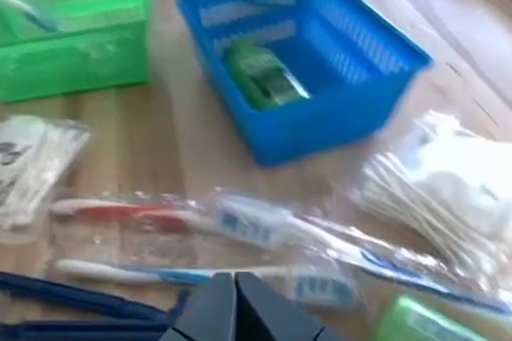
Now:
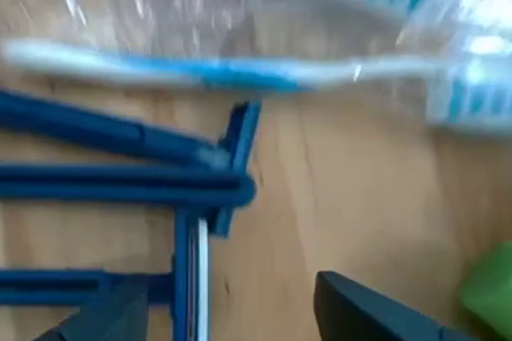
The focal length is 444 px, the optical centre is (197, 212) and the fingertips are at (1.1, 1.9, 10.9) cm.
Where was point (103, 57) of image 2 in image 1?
[110, 267]
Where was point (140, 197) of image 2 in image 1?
[119, 337]
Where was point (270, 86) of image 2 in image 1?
[199, 281]
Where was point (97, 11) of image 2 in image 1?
[111, 244]
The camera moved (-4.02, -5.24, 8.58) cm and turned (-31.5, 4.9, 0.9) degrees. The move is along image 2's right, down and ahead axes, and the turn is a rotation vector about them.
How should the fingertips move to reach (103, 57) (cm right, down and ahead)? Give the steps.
In image 1: (110, 267)
Lens distortion: small
Corrected for the turn = (110, 267) rotated by (31.5, -4.9, -0.9) degrees = (58, 10)
Parallax in y = 10 - 57 = -47 px
Pixels from centre = 10 - 212 = -202 px
Depth = (focal length * move down - pixels from centre * move ahead) / parallax = (444 * (-5.24) - (-202) * 8.58) / (-47) = (-2326.56 - (-1733.16)) / (-47) = -593.4 / (-47) = 12.6 cm
Right of the camera = (x - centre x) * depth / focal length = (103 - 197) * 12.6 / 444 = -2.7 cm
Down from the camera = (y - centre y) * depth / focal length = (57 - 212) * 12.6 / 444 = -4.4 cm
Offset = (right, down, depth) - fingertips = (-2.7, -4.4, 12.6) - (1.1, 1.9, 10.9) = (-3.8, -6.3, 1.7) cm
Between the fingers? no
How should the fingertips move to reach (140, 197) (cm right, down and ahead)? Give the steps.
In image 1: (119, 337)
Lens distortion: small
Corrected for the turn = (119, 337) rotated by (31.5, -4.9, -0.9) degrees = (78, 88)
Parallax in y = 88 - 197 = -109 px
Pixels from centre = 88 - 212 = -124 px
Depth = (focal length * move down - pixels from centre * move ahead) / parallax = (444 * (-5.24) - (-124) * 8.58) / (-109) = (-2326.56 - (-1063.92)) / (-109) = -1262.64 / (-109) = 11.6 cm
Right of the camera = (x - centre x) * depth / focal length = (140 - 197) * 11.6 / 444 = -1.5 cm
Down from the camera = (y - centre y) * depth / focal length = (197 - 212) * 11.6 / 444 = -0.4 cm
Offset = (right, down, depth) - fingertips = (-1.5, -0.4, 11.6) - (1.1, 1.9, 10.9) = (-2.6, -2.3, 0.7) cm
Between the fingers? no
